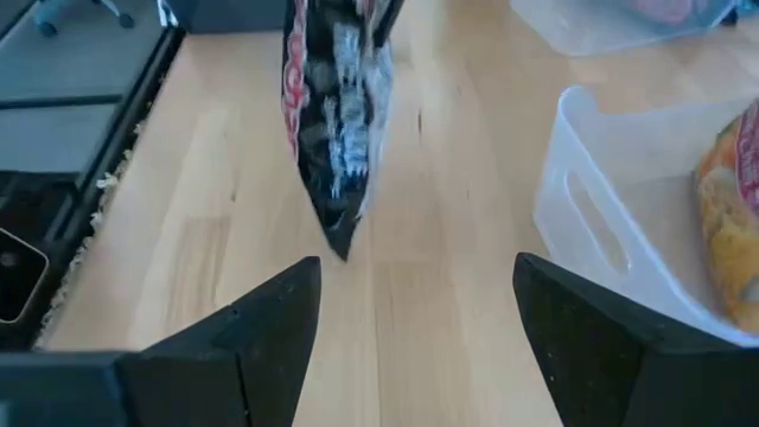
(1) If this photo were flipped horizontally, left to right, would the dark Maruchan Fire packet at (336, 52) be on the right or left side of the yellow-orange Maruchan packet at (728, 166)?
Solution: right
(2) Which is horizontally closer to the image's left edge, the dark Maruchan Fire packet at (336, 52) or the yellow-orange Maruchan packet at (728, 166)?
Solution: the dark Maruchan Fire packet
